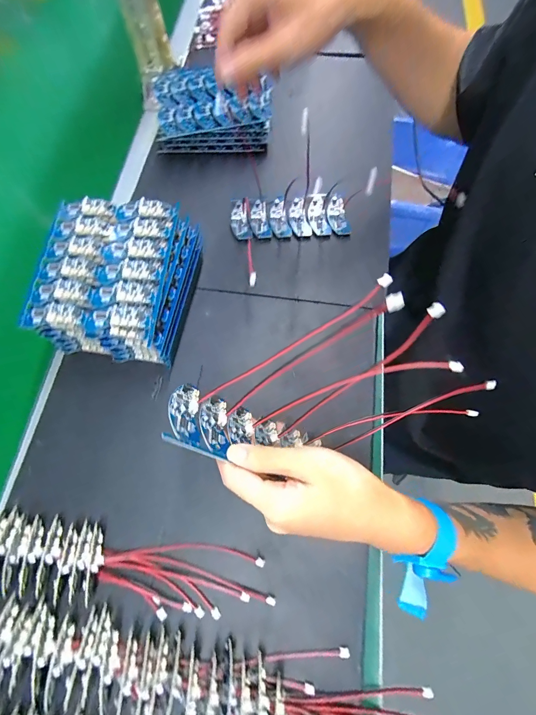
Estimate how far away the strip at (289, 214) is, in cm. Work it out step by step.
Endpoints: (229, 220), (346, 214)
Real span ~ 15.7 cm
Apparent span = sqrt((346 - 229)**2 + (220 - 214)**2) = 117 px
Focal length ~ 330 px
Distance = focal length * real span / apparent span = 330 * 15.7 / 117 = 44.3 cm
